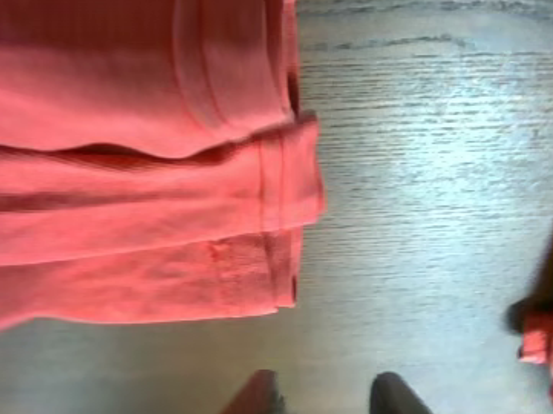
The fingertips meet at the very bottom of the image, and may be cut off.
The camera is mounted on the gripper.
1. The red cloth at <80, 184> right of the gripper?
nope
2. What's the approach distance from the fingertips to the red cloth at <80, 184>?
About 52 mm, forward only.
